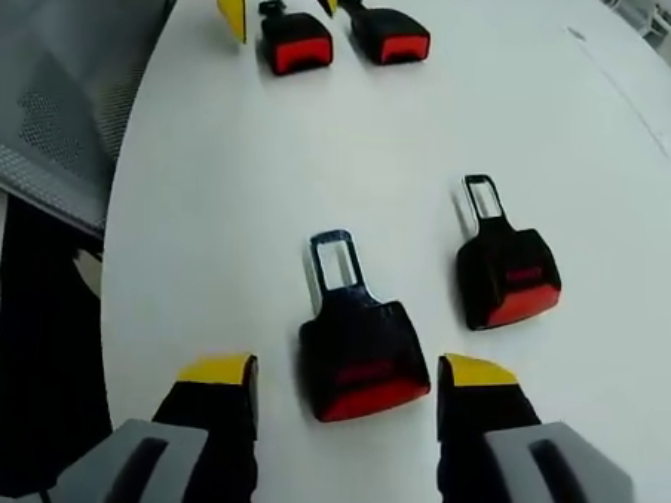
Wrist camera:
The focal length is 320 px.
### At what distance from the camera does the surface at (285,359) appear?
13.8 cm

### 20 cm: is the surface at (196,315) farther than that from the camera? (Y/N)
N

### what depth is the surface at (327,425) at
12.7 cm

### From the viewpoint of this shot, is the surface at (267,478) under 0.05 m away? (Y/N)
N

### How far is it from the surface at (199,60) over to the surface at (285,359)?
26.1 cm

